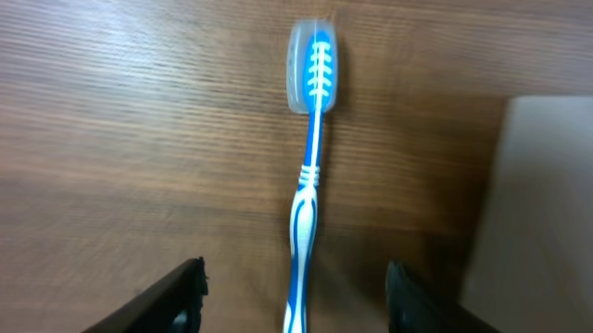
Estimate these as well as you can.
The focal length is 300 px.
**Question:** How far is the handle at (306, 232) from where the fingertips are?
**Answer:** 0.048 m.

